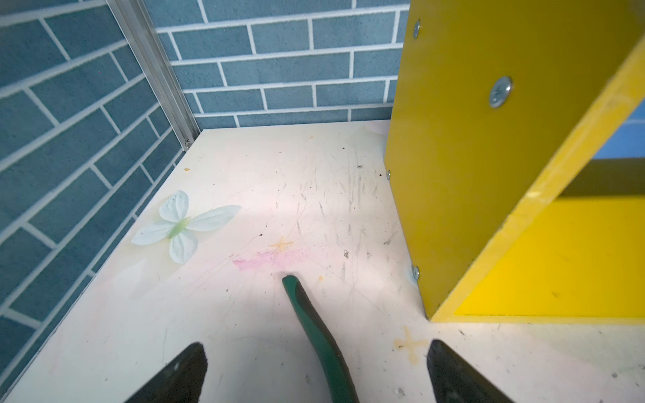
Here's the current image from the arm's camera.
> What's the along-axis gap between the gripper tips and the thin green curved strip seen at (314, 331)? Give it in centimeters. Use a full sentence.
The fingertips would come level with the thin green curved strip seen at (314, 331) after a forward move of 4.7 cm.
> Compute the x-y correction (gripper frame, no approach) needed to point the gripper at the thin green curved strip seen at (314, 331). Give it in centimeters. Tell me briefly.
You'd move 0.2 cm to the right and 4.8 cm down.
